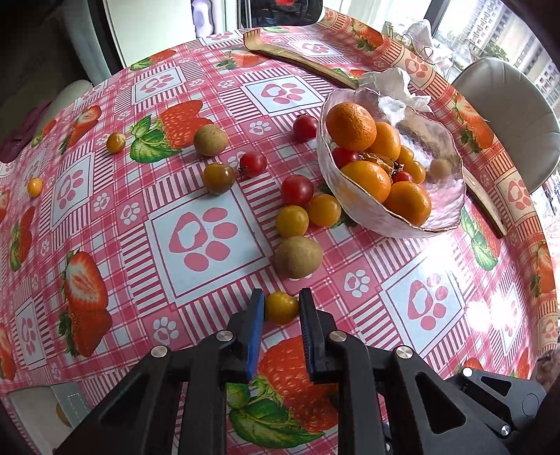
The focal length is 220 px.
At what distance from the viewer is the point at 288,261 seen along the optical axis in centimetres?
11.9

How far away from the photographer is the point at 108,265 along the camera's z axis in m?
0.125

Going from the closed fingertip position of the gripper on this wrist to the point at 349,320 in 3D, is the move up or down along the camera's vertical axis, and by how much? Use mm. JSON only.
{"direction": "down", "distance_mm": 19}

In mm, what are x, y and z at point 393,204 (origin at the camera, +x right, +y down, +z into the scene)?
(76, -23, 132)

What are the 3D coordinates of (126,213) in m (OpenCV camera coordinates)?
(-0.125, -0.020, 0.140)

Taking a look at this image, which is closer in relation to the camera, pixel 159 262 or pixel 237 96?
pixel 159 262

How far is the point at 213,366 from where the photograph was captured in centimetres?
5.7

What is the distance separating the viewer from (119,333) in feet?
0.363

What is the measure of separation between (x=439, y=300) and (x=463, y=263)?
52 mm

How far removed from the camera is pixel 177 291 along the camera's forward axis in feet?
0.415

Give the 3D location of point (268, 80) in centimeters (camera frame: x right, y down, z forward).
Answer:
(-1.6, -18.8, 20.6)

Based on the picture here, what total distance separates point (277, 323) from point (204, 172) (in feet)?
0.359

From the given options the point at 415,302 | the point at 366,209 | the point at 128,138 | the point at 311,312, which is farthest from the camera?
the point at 128,138

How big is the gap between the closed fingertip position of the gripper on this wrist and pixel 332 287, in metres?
0.034

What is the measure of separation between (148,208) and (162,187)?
0.020 meters

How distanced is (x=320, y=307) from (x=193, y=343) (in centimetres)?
8.4

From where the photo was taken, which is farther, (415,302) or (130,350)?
(415,302)

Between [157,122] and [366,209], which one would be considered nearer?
[366,209]

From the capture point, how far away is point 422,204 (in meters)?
0.124

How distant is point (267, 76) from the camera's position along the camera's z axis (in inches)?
8.24

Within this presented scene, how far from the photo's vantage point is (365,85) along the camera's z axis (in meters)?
0.187

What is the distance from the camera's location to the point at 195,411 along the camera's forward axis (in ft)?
0.129

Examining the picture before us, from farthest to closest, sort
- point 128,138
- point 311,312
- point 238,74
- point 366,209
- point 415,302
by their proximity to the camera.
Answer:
point 238,74
point 128,138
point 415,302
point 366,209
point 311,312

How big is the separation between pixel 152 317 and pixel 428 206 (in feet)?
0.666

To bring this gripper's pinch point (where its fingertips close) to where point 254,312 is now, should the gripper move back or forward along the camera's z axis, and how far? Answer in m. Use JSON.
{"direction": "back", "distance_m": 0.040}

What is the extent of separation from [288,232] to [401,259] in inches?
3.60

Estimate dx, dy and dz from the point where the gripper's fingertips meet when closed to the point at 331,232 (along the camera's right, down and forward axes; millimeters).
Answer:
(35, -39, 18)
